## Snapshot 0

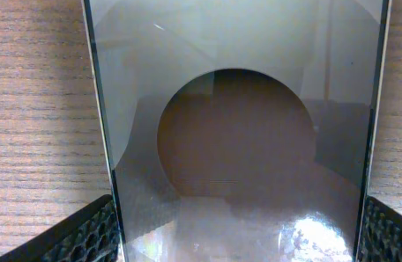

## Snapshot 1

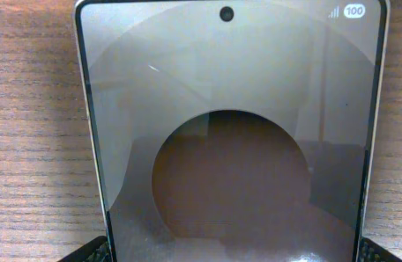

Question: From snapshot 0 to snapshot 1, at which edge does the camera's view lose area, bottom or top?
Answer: Bottom.

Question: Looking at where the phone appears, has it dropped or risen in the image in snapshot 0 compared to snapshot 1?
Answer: Risen.

